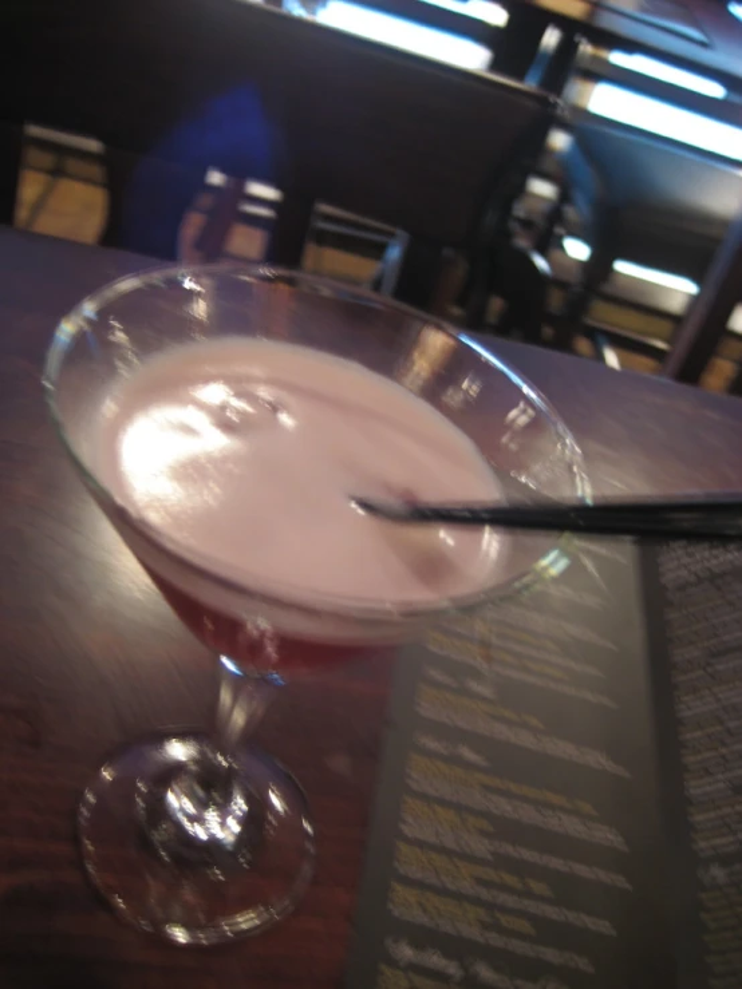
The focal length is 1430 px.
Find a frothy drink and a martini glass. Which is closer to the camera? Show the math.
Frothy drink: at (291, 490), depth ≈ 32.3 cm
Martini glass: at (221, 784), depth ≈ 36.9 cm
Comparison: 32.3 < 36.9
Answer: frothy drink
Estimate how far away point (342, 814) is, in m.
0.34
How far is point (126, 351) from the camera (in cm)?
35.4
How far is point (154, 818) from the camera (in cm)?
35.5
